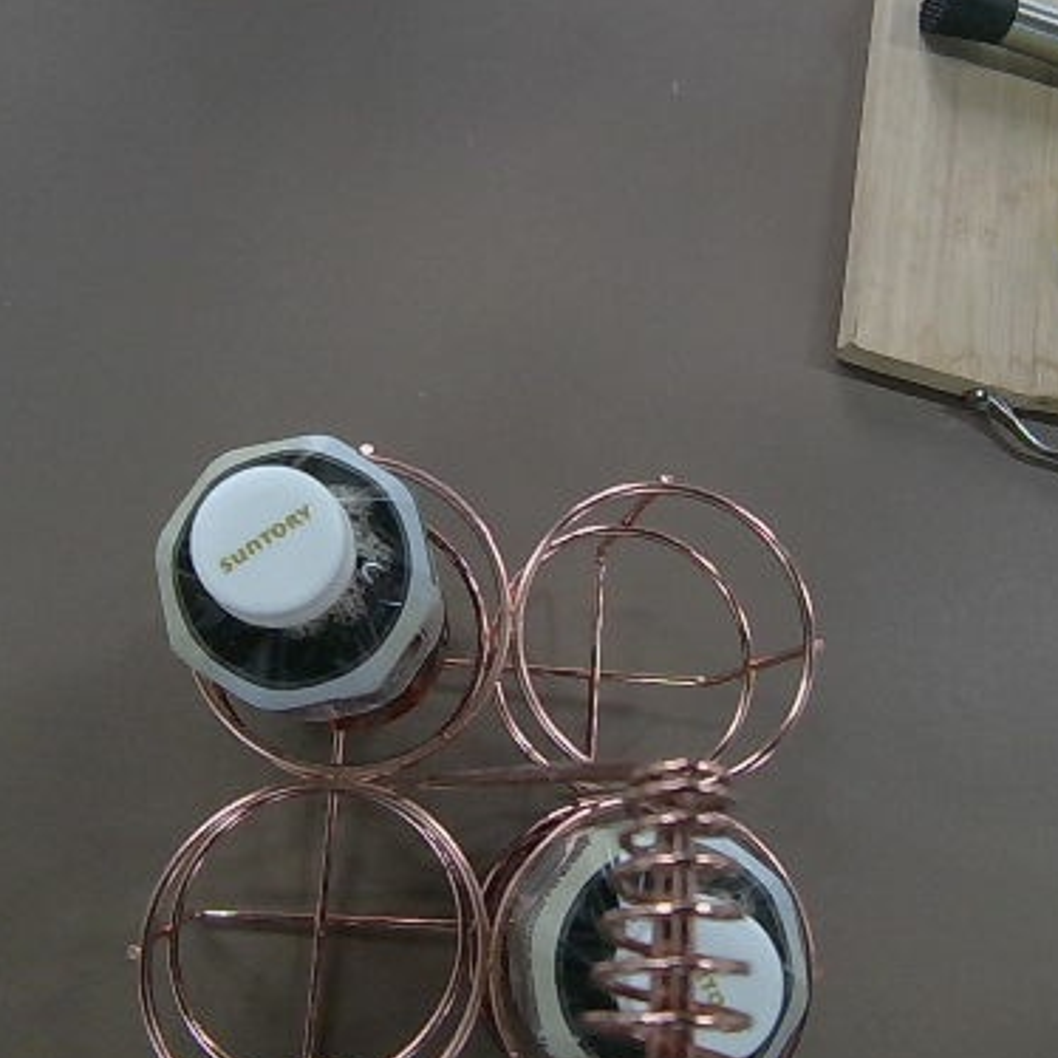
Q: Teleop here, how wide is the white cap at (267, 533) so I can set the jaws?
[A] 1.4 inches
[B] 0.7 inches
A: [A]
